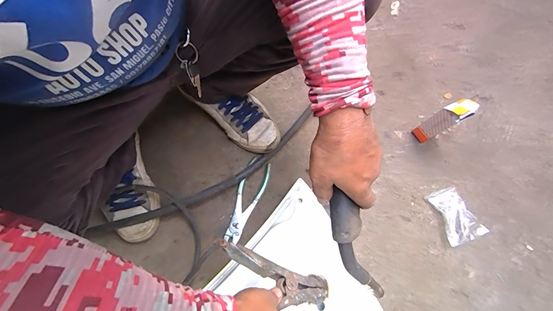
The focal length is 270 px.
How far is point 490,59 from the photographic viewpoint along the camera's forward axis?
2.362ft

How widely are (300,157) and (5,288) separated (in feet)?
1.70

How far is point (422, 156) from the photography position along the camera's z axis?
634 millimetres

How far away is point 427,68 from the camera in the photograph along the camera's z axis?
71.5 centimetres

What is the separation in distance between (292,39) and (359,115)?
9.5 centimetres

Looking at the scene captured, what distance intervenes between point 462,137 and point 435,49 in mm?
245

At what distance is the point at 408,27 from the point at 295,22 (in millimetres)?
681

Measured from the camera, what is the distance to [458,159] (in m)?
0.64

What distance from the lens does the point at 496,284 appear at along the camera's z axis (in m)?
0.56

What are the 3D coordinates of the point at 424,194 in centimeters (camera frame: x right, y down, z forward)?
(33.3, 8.9, 60.8)

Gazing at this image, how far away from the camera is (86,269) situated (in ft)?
0.62

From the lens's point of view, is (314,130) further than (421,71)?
No

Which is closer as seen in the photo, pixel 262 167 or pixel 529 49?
pixel 262 167

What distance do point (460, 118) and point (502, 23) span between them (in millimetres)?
493

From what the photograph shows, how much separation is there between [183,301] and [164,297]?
0.02 m

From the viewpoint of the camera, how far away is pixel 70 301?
0.17 m

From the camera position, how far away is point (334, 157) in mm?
273

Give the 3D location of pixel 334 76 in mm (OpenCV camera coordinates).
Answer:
(51, -70, 238)

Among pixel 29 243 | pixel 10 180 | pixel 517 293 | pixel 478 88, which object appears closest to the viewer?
pixel 29 243

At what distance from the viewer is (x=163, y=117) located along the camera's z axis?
25.18 inches

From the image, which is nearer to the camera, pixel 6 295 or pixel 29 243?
pixel 6 295

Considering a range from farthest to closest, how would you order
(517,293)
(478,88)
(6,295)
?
1. (478,88)
2. (517,293)
3. (6,295)

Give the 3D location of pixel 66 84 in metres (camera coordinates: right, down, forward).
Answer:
(-0.189, -0.064, 0.244)
